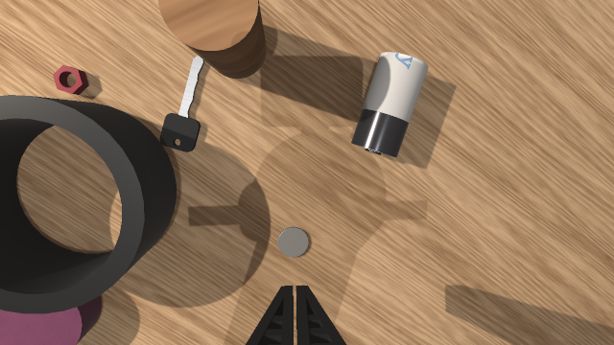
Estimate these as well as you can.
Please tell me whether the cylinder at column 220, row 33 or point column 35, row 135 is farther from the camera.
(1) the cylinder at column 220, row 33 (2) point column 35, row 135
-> (2)
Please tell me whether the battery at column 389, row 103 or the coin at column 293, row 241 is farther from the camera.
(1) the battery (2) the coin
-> (2)
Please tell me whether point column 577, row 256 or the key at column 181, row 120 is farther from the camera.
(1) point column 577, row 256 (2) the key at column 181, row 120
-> (1)
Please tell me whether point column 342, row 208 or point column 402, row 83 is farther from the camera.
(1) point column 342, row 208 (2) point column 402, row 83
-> (1)
